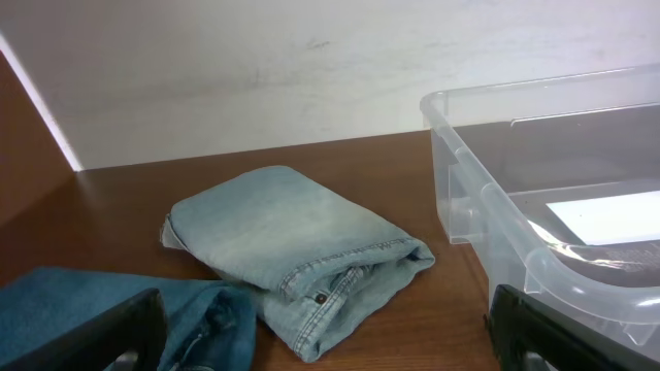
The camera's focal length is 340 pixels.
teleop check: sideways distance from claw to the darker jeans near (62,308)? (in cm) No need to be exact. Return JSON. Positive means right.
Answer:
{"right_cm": -21}
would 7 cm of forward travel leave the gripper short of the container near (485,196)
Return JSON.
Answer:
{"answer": true}
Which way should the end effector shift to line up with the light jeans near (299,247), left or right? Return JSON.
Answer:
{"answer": "left"}
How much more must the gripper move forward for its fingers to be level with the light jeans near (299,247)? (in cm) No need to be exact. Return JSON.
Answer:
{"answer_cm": 18}
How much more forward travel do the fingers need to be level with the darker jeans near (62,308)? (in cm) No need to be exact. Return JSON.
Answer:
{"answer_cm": 12}
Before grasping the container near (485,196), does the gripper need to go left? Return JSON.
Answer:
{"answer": false}
